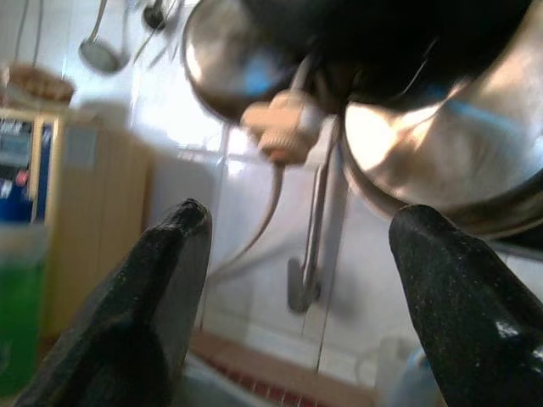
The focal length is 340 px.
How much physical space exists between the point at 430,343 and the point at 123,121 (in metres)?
0.62

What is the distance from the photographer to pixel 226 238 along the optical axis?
51.8 cm

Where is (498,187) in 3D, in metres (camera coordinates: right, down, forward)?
(0.211, -0.008, 0.315)

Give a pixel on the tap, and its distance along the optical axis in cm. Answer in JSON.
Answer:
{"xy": [315, 225], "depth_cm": 43.7}

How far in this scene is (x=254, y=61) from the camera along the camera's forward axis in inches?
14.78

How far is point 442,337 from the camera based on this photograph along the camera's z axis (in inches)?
2.85

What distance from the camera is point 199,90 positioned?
40.2 centimetres

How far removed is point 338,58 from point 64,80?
0.46 m

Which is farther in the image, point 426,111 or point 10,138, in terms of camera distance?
point 10,138

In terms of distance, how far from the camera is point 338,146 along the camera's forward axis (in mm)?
440

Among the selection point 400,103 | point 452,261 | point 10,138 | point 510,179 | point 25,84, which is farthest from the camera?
point 25,84

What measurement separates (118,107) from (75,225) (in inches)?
10.32

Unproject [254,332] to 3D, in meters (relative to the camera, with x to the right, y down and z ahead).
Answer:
(-0.025, 0.199, 0.500)

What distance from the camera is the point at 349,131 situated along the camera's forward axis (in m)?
0.40

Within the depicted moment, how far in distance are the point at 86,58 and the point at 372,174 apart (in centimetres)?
53.1

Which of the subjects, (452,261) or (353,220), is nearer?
(452,261)

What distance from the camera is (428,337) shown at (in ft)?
0.26

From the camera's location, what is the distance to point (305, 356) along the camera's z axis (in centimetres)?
47.1
